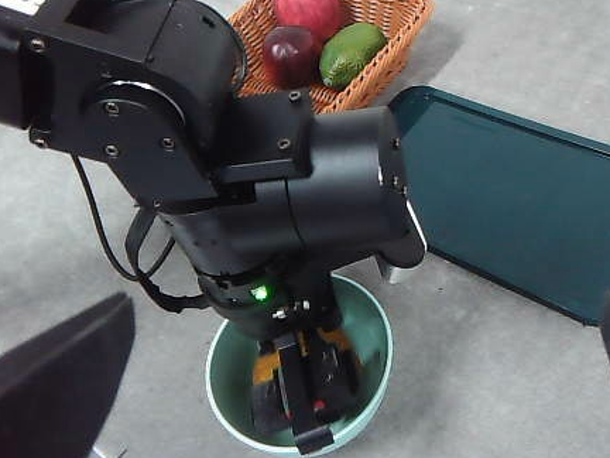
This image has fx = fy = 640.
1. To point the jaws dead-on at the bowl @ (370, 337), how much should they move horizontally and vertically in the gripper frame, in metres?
0.002 right, then 0.196 down
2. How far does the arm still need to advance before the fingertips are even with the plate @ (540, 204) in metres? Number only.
0.363
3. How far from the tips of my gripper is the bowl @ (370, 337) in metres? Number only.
0.319
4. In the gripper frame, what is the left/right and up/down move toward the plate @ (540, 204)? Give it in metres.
0.140 right, then 0.150 down
